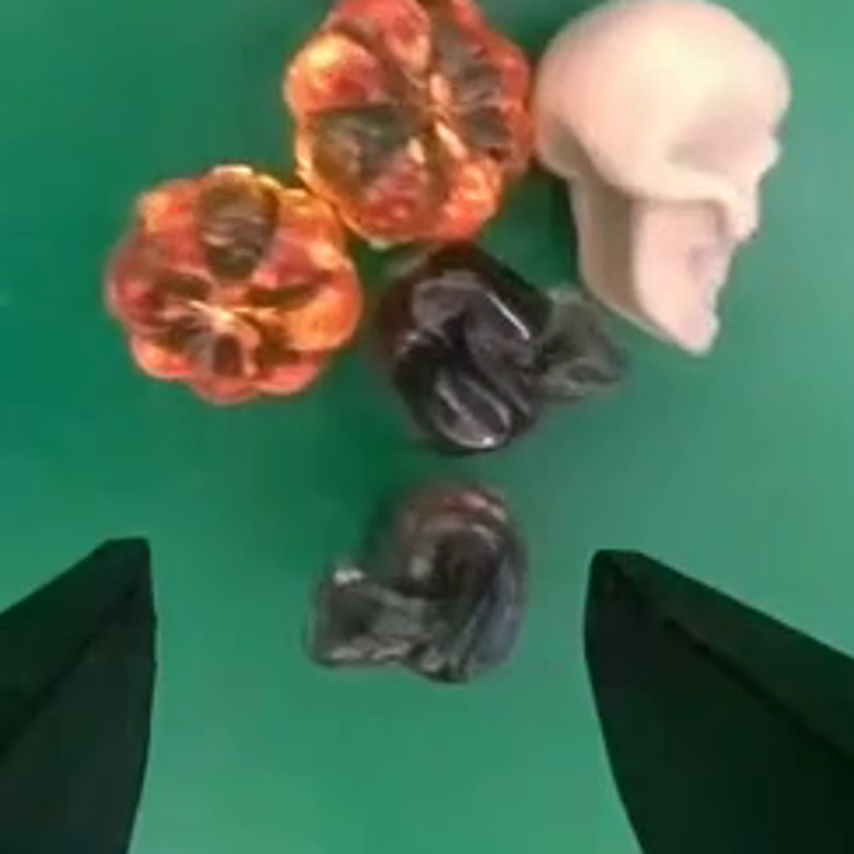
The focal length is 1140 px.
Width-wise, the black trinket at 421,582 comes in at 1.9 cm.
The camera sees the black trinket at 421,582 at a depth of 11.5 cm.
